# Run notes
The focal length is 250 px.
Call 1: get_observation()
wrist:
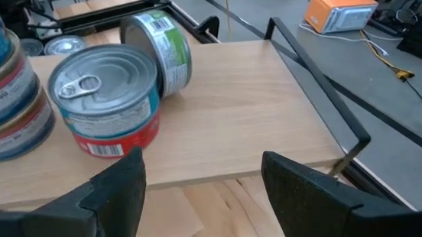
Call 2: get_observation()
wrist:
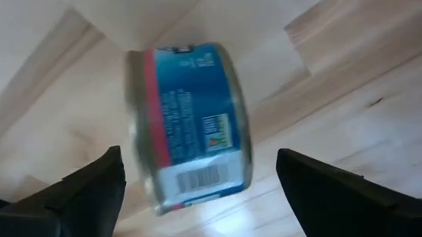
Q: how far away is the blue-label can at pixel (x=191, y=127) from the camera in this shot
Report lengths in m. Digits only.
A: 0.090
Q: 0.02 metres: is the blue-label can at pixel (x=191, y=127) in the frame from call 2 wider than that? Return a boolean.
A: True
